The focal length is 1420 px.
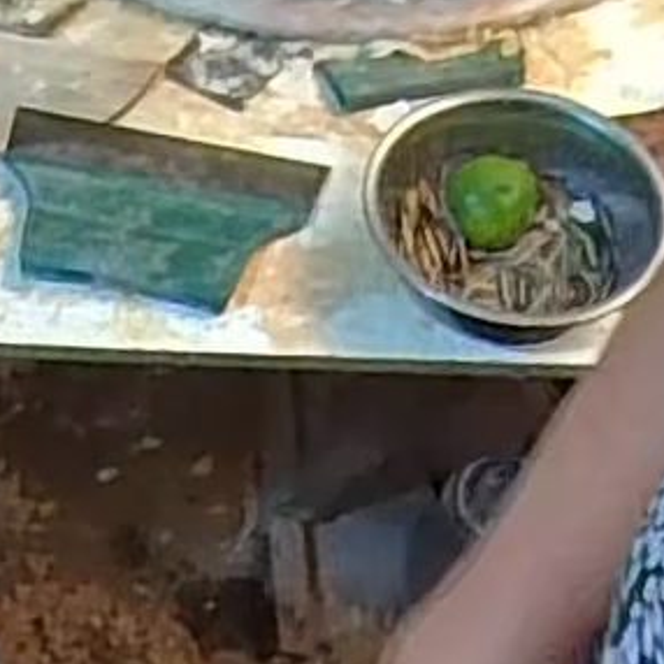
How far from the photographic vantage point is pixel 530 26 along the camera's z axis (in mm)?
939

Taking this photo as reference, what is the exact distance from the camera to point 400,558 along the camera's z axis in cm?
144.9

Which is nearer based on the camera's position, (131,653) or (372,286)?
(372,286)

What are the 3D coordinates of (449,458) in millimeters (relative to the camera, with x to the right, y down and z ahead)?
(120, 129, 1490)

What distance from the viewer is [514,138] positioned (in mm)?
845

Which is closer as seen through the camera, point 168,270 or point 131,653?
point 168,270

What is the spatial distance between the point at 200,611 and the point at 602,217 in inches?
28.91

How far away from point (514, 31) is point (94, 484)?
0.745m

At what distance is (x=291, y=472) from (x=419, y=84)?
652 mm

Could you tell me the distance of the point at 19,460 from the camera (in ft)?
4.861

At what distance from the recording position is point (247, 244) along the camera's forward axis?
32.67 inches

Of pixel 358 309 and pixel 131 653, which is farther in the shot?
pixel 131 653

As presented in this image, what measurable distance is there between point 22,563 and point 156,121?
2.243 feet

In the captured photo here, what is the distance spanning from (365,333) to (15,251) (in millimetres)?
210

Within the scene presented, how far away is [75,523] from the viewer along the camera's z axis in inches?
57.09

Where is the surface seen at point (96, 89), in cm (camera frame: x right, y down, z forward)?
(-15.2, -15.6, 89.5)

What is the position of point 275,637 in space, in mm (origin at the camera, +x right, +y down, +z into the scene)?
(-57, 295, 1413)

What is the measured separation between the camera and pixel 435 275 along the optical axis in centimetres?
81.5

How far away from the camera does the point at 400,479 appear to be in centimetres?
147.6

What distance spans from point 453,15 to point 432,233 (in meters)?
0.175

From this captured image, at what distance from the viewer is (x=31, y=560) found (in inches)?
56.21
